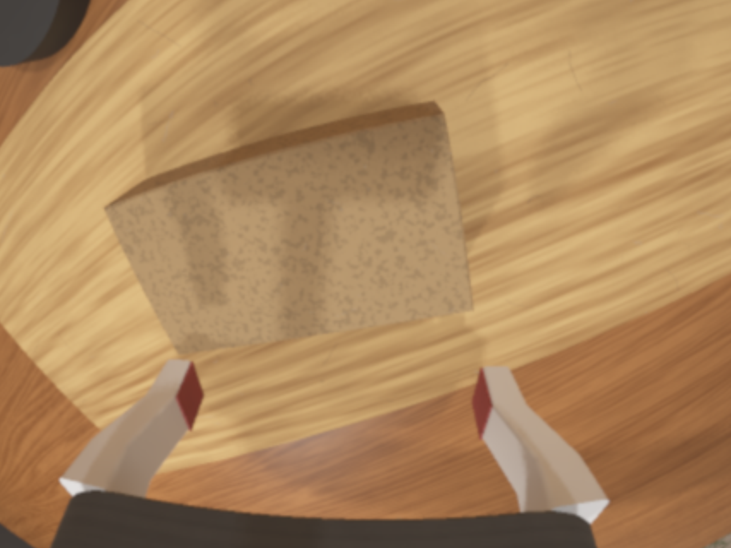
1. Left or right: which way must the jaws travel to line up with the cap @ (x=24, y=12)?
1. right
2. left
2
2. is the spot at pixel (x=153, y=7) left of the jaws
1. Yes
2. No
1
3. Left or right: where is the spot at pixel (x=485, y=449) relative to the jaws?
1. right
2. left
1
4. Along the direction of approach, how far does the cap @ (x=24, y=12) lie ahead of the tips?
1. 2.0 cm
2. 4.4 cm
2
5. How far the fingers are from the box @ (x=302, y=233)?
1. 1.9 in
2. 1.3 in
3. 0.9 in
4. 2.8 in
1
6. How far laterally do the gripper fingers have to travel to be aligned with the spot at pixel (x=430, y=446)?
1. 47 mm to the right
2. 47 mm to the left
1
